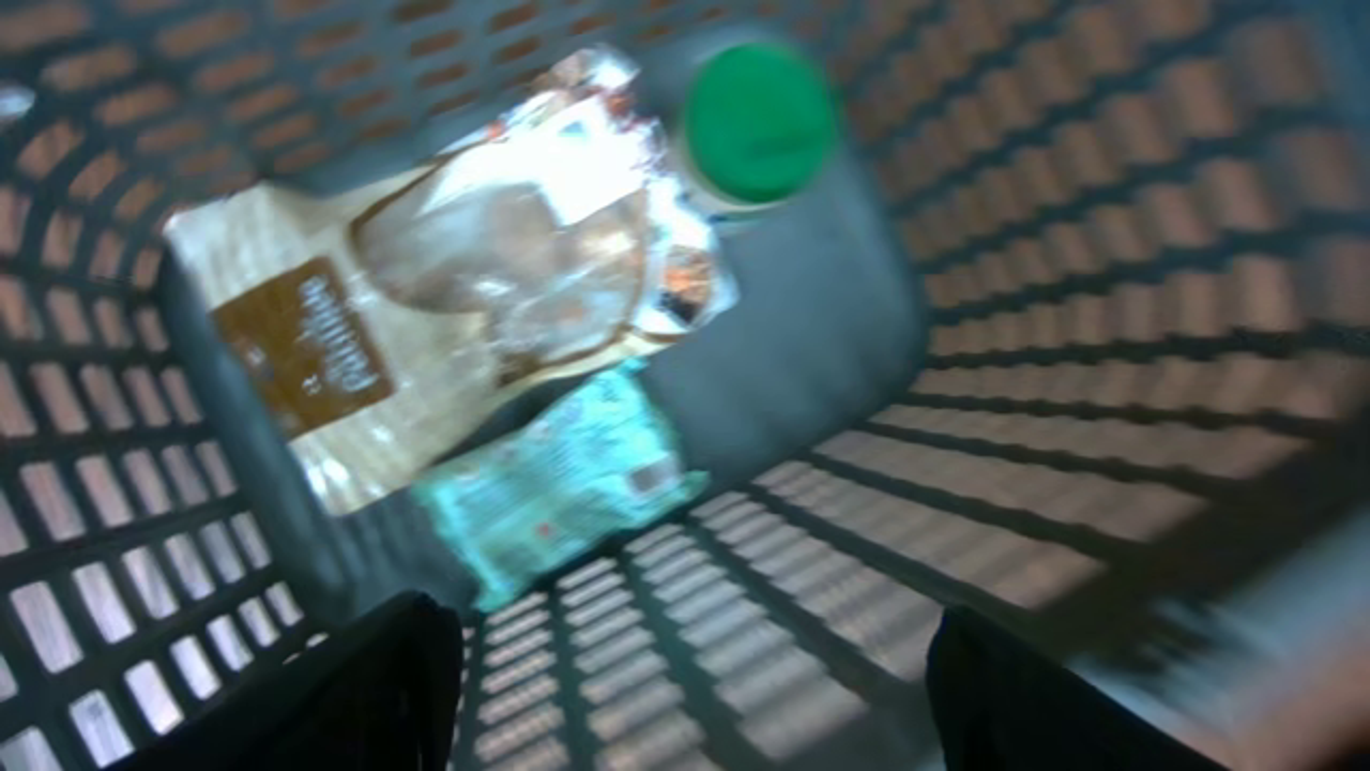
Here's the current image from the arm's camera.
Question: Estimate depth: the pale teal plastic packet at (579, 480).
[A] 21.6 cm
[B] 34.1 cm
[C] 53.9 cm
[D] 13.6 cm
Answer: B

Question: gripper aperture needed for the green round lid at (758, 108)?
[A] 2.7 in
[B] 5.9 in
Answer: A

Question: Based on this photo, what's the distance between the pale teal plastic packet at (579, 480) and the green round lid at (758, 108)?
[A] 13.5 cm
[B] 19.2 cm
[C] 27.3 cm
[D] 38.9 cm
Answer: B

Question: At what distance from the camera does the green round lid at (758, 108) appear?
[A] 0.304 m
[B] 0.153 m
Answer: A

